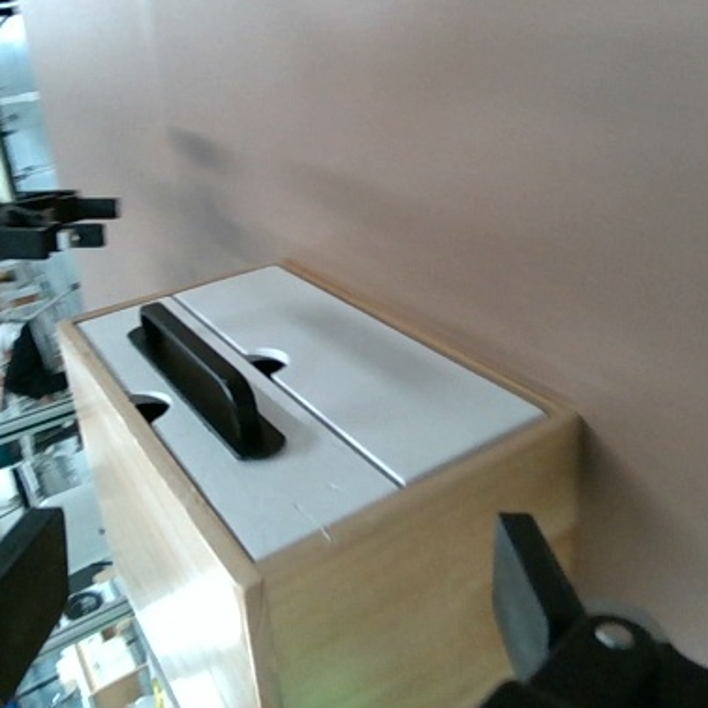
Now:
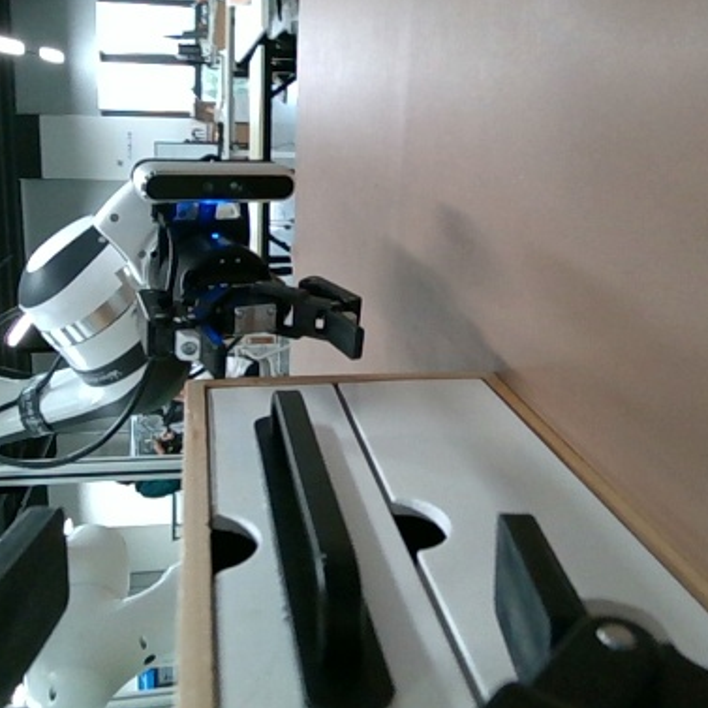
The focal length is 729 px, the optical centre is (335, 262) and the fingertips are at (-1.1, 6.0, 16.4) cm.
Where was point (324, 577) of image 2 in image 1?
[230, 393]
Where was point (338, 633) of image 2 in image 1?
[246, 422]
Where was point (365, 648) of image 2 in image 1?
[262, 426]
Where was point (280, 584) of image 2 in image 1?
[196, 415]
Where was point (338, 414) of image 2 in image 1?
[183, 313]
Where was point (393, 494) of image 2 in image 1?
[243, 350]
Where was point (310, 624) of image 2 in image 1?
[227, 424]
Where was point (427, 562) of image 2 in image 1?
[279, 378]
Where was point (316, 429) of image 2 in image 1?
[182, 321]
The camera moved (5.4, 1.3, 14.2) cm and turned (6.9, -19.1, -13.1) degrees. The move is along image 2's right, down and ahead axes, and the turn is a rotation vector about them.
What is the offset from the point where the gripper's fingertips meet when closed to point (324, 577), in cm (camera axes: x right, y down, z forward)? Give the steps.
Same point in image 1: (230, 393)
Lens distortion: small
With the camera's turn undone = (230, 393) rotated by (-6.9, 19.1, 13.1) degrees = (436, 486)
Disparity in x = 436 - 324 = 112 px
Pixels from centre = 436 - 335 = 101 px
Depth = (focal length * move right - pixels from centre * move ahead) / disparity = (729 * 5.4 - 101 * 14.2) / 112 = (3936.6 - 1434.2) / 112 = 2502.4 / 112 = 22.3 cm
Right of the camera = (x - centre x) * depth / focal length = (324 - 335) * 22.3 / 729 = -0.3 cm
Down from the camera = (y - centre y) * depth / focal length = (577 - 262) * 22.3 / 729 = 9.6 cm
From the fingertips = (right, down, depth) - fingertips = (-0.3, 9.6, 22.3) - (-1.1, 6.0, 16.4) = (0.8, 3.6, 5.9) cm
Between the fingers? no
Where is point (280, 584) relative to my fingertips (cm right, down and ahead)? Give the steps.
Same point in image 1: (196, 415)
Lens distortion: small
With the camera's turn undone = (196, 415) rotated by (-6.9, 19.1, 13.1) degrees = (397, 498)
Disparity in x = 397 - 280 = 117 px
Pixels from centre = 397 - 335 = 62 px
Depth = (focal length * move right - pixels from centre * move ahead) / disparity = (729 * 5.4 - 62 * 14.2) / 117 = (3936.6 - 880.4) / 117 = 3056.2 / 117 = 26.1 cm
Right of the camera = (x - centre x) * depth / focal length = (280 - 335) * 26.1 / 729 = -2.0 cm
Down from the camera = (y - centre y) * depth / focal length = (584 - 262) * 26.1 / 729 = 11.5 cm
From the fingertips = (right, down, depth) - fingertips = (-2.0, 11.5, 26.1) - (-1.1, 6.0, 16.4) = (-0.9, 5.5, 9.7) cm
Between the fingers? no
